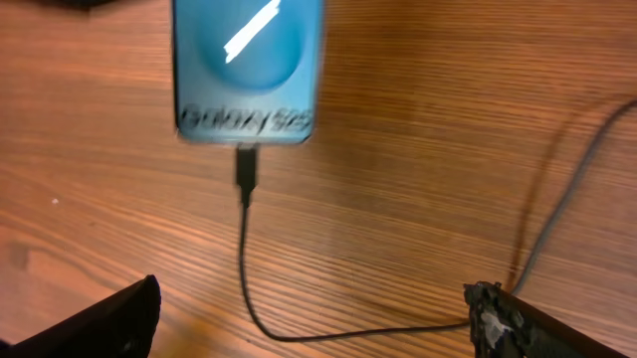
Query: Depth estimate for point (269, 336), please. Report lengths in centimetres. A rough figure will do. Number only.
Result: 32
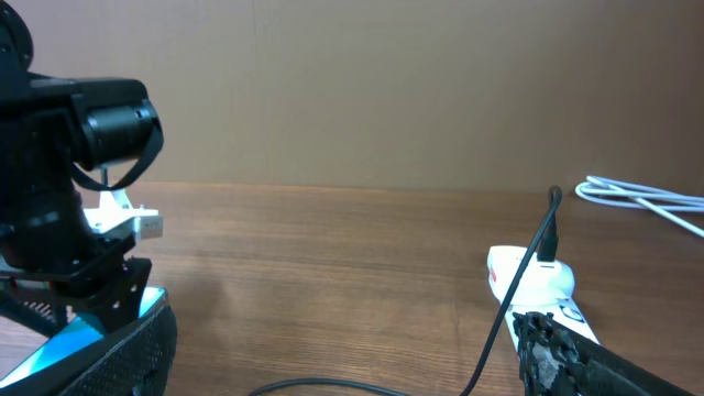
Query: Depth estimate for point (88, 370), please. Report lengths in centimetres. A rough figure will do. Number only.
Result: 6
